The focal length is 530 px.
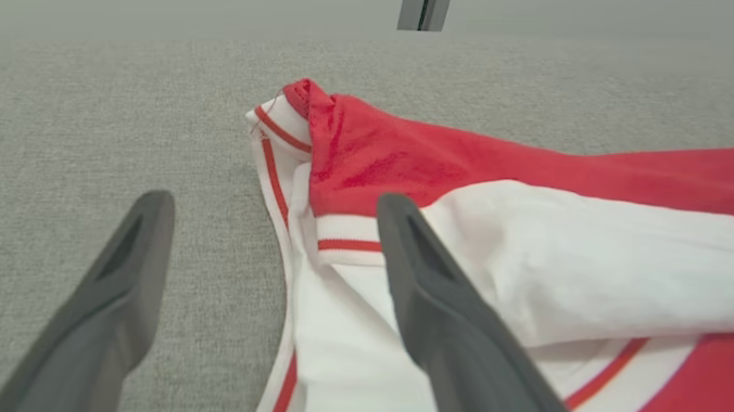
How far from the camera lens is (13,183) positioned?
0.686ft

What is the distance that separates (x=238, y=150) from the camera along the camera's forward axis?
24.8 cm

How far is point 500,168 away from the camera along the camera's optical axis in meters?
0.23

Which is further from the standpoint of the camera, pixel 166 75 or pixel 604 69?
pixel 604 69

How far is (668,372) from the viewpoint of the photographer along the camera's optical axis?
0.18m

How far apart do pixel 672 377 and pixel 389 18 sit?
62.2 cm

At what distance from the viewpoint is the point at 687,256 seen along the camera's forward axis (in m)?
0.18

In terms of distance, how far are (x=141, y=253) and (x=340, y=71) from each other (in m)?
0.27

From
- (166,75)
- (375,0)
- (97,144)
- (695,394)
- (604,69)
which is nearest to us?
(695,394)

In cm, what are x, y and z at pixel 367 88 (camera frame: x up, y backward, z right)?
(7.0, -31.3, 0.1)

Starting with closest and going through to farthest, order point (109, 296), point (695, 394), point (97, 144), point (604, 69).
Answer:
point (109, 296)
point (695, 394)
point (97, 144)
point (604, 69)

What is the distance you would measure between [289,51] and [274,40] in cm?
2.0

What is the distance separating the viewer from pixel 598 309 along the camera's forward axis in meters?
0.17

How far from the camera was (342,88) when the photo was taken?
310mm

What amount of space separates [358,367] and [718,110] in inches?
11.87

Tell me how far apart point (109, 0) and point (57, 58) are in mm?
375

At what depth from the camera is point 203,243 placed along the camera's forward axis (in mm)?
200

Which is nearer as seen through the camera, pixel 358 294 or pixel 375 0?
pixel 358 294

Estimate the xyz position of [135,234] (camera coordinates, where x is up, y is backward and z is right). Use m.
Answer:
(-0.005, -0.087, -0.039)

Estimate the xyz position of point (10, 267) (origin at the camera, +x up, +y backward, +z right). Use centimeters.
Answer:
(-2.2, -17.7, -12.7)

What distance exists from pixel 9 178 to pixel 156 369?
121mm

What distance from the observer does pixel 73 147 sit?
0.765ft

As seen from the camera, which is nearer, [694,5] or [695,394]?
[695,394]
